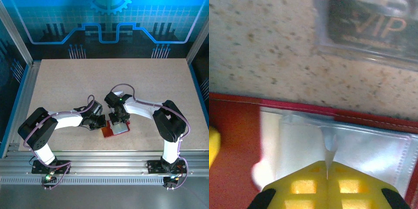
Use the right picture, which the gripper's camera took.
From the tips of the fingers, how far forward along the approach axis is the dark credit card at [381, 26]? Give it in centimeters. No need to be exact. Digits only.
2

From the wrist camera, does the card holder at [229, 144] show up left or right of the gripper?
left

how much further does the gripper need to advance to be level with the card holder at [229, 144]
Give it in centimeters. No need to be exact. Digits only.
2

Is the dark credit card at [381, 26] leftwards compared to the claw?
No.

